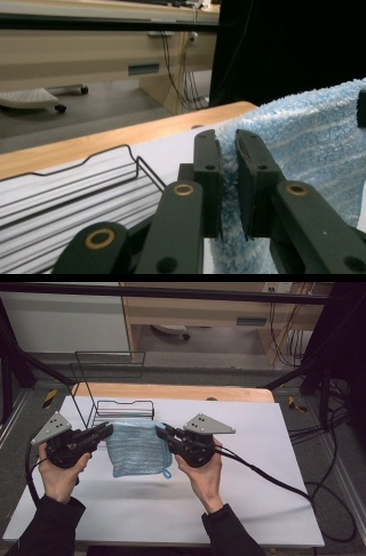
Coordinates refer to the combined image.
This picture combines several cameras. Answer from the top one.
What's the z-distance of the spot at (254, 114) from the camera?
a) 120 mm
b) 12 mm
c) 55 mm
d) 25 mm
a) 120 mm

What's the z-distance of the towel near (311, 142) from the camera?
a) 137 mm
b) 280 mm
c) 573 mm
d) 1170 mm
a) 137 mm

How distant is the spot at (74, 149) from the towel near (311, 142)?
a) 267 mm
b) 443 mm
b) 443 mm

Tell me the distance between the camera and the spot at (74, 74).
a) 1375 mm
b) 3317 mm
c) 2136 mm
a) 1375 mm

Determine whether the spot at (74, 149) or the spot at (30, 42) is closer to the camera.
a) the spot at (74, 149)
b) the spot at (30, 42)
a) the spot at (74, 149)

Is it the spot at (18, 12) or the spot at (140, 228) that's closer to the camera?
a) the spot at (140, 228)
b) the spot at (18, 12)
a) the spot at (140, 228)

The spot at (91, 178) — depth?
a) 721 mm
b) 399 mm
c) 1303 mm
b) 399 mm

